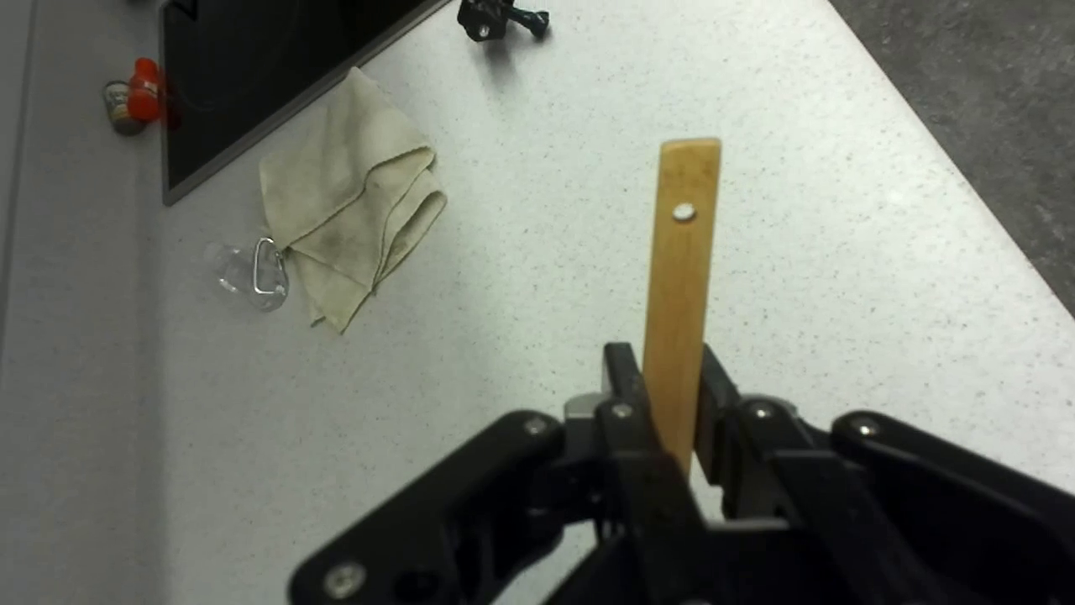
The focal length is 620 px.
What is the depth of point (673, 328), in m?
0.14
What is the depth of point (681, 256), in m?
0.14
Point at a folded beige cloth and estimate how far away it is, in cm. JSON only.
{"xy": [352, 185], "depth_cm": 47.3}
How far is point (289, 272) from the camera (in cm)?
49.7
